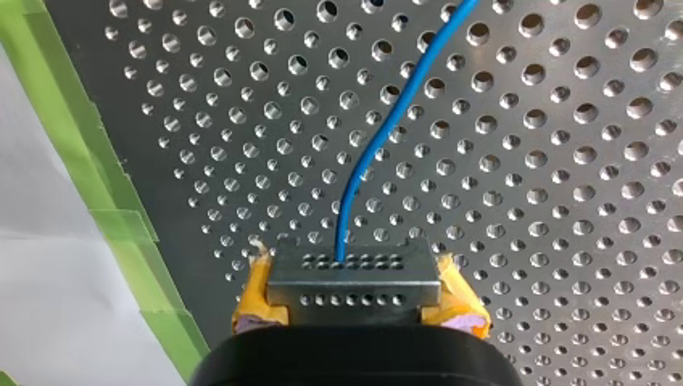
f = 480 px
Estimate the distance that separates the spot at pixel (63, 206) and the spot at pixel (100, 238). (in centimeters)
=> 3.1 cm
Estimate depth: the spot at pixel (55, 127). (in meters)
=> 0.284 m
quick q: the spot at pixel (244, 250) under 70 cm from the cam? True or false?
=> true
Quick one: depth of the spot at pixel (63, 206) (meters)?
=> 0.325 m
